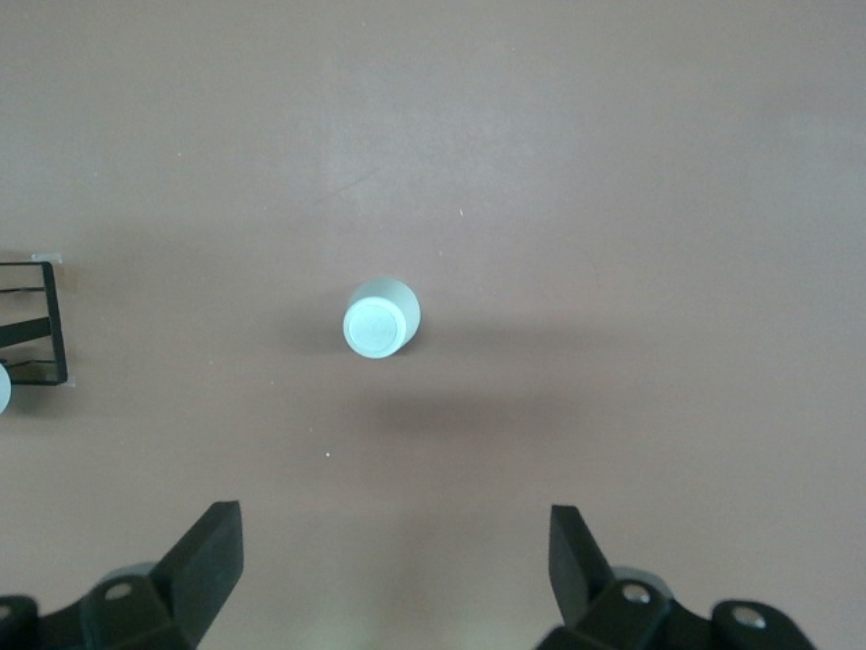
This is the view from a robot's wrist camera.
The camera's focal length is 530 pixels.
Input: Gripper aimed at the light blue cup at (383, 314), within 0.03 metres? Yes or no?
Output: No
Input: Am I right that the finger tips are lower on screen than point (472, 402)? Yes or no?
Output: Yes.
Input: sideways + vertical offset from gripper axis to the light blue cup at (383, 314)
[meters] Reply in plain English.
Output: Aligning the claw with the light blue cup at (383, 314) in the tool frame takes 0.033 metres left and 0.036 metres up.
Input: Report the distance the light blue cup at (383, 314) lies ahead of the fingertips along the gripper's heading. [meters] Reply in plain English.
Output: The light blue cup at (383, 314) is 0.304 metres ahead.
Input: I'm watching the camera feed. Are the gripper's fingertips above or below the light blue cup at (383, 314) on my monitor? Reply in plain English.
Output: The gripper's fingertips appear below the light blue cup at (383, 314) in the photo.
